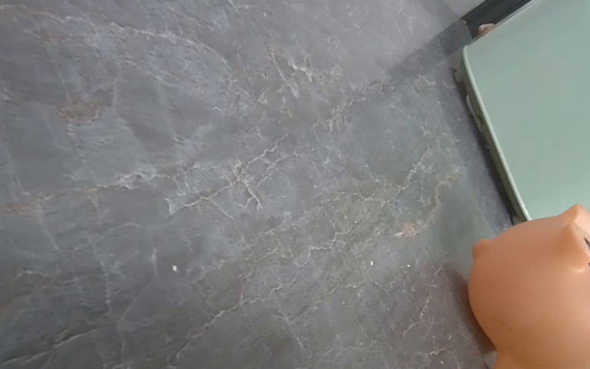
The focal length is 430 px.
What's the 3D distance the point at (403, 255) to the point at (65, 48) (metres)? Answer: 0.221 m
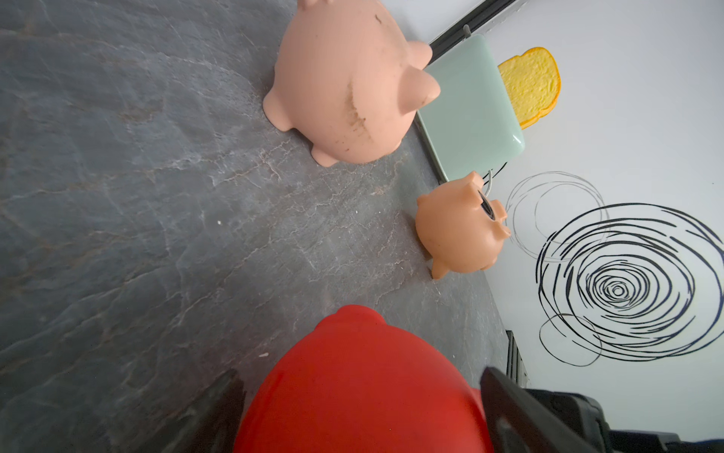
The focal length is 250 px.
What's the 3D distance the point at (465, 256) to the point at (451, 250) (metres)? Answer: 0.017 m
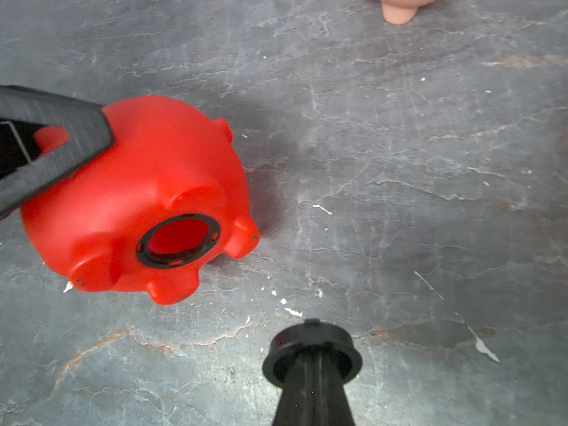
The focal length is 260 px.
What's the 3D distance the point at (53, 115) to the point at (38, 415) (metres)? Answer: 0.248 m
